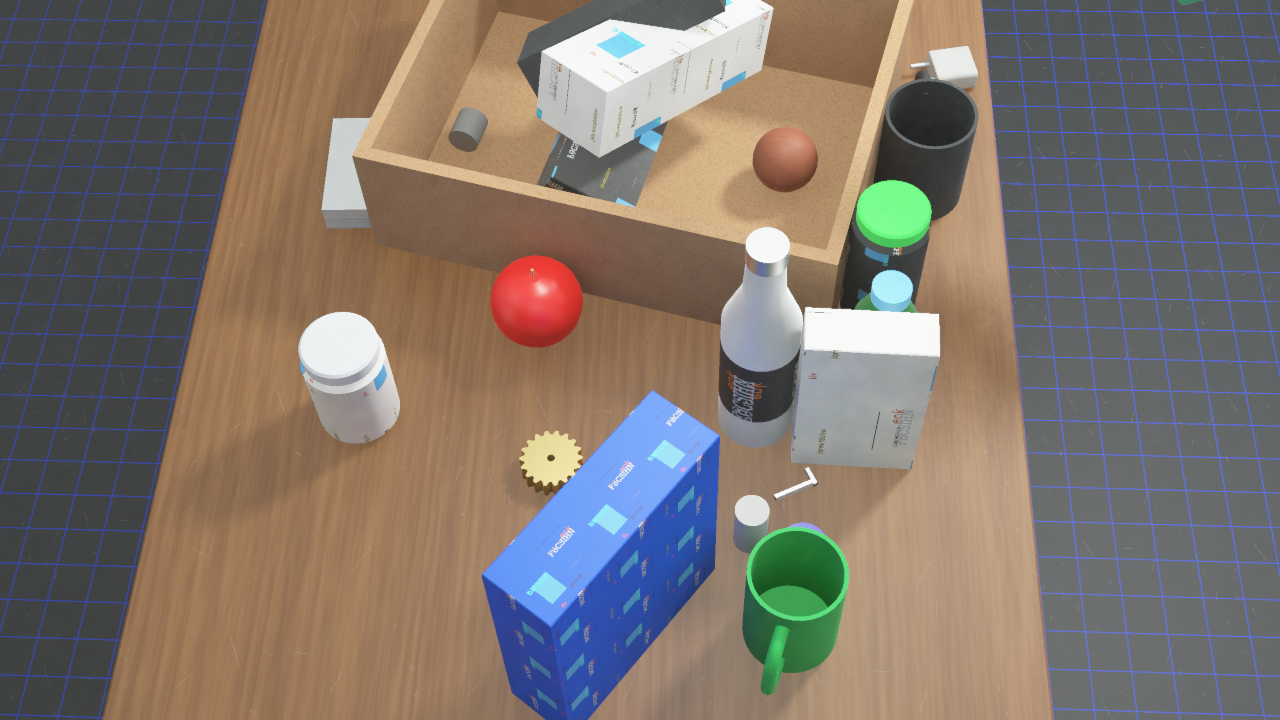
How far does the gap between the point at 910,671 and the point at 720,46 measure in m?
0.529

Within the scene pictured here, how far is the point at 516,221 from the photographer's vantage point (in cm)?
128.5

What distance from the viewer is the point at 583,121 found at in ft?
4.133

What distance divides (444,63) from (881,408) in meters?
0.517

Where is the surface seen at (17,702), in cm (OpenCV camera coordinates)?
(-76.9, 42.3, 195.6)

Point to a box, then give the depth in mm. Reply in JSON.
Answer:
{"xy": [607, 561], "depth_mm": 984}

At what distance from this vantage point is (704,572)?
1.186m

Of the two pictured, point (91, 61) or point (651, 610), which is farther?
point (91, 61)

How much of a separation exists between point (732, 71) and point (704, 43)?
0.066 metres

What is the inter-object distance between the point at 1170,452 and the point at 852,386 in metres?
1.109

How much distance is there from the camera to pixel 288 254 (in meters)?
1.374

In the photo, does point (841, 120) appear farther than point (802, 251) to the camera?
Yes

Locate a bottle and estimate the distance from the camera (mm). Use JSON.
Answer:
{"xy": [760, 346], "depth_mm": 1140}

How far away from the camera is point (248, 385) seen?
1304mm

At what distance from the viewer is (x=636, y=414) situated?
104.0 cm

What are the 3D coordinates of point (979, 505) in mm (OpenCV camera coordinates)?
(264, 113, 1230)

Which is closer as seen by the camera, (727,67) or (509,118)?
(727,67)

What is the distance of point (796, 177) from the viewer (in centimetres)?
135.7

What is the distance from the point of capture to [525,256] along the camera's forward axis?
132.4 centimetres
